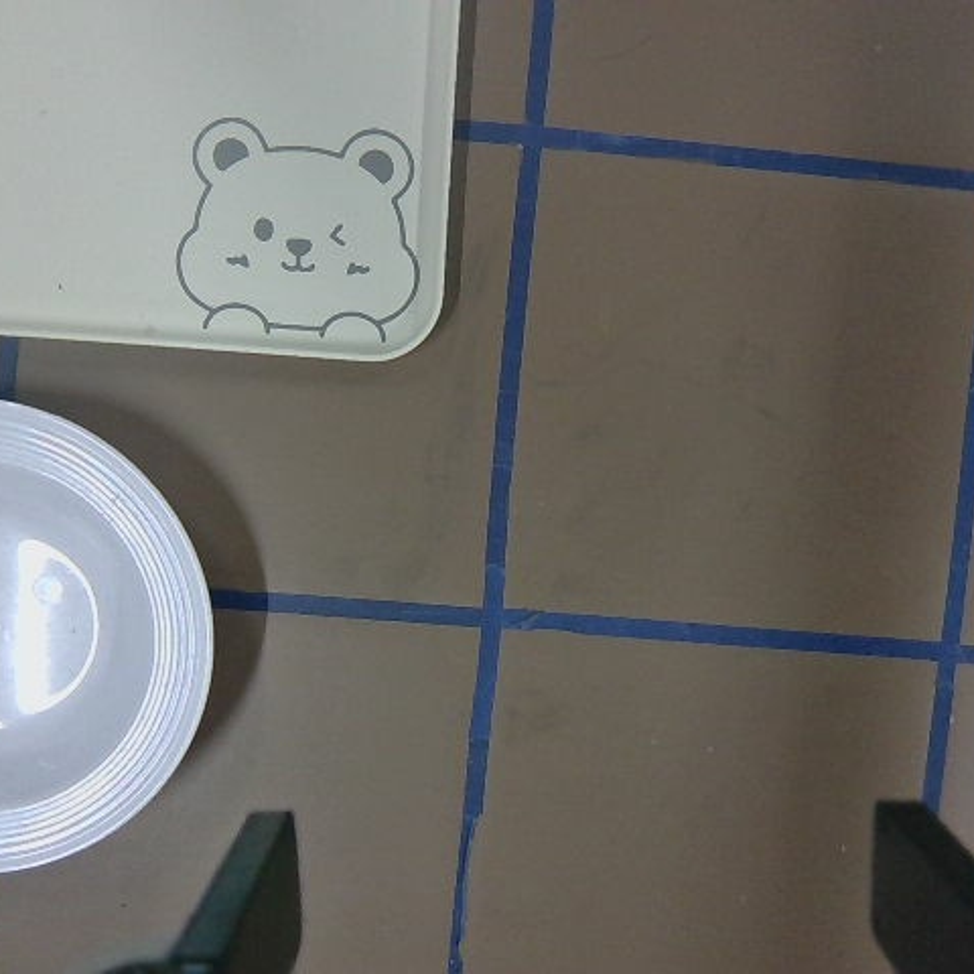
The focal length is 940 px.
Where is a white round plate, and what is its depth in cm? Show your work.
Location: (33, 613)
Edge pixels: (34, 410), (34, 865)
Apparent size = 865 - 410 = 455 px
Real size: about 21.4 cm
Depth = focal length * real size / apparent size = 940 * 21.4 / 455 = 44.2 cm
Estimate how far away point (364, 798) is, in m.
0.48
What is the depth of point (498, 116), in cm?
46.1
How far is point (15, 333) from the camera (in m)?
0.45
